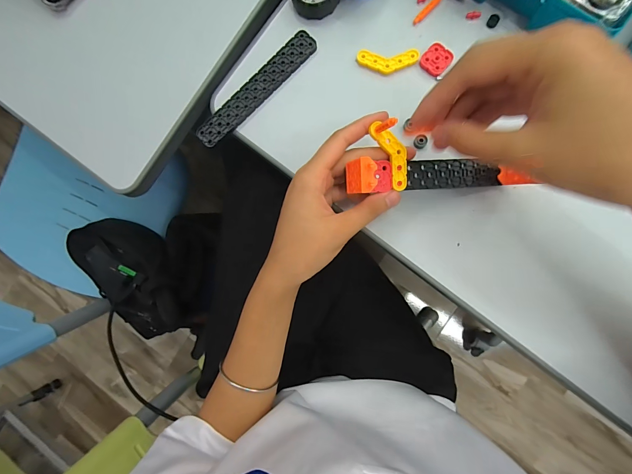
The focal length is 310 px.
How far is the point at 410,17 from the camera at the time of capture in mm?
302

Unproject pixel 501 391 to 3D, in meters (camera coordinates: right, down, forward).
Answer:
(0.514, 0.428, 0.853)

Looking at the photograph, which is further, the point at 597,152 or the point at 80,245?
the point at 80,245

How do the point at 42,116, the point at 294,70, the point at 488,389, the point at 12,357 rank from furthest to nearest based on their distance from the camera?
the point at 488,389, the point at 42,116, the point at 12,357, the point at 294,70

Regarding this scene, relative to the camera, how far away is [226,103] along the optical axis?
31.4 centimetres

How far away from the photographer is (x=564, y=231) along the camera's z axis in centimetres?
27.2

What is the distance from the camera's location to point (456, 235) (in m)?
0.290

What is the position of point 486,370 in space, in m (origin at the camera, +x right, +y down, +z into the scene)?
(0.478, 0.376, 0.867)

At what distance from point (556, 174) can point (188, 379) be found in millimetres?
594

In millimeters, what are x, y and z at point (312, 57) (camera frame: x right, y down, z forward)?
(-3, -181, 309)

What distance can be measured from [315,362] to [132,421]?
0.276 m

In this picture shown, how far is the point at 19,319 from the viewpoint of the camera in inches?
19.22

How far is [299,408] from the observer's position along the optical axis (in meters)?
0.312

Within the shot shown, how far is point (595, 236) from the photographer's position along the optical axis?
0.263m

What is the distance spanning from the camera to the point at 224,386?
1.014ft

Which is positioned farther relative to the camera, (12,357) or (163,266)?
(163,266)

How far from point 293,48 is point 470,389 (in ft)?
3.019

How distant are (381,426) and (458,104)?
0.302 m

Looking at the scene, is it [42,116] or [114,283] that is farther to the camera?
[114,283]

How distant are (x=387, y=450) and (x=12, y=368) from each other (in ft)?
4.153

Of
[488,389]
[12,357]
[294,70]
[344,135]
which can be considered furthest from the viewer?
[488,389]

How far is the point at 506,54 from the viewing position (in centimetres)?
15.7

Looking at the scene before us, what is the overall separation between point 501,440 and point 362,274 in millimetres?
775
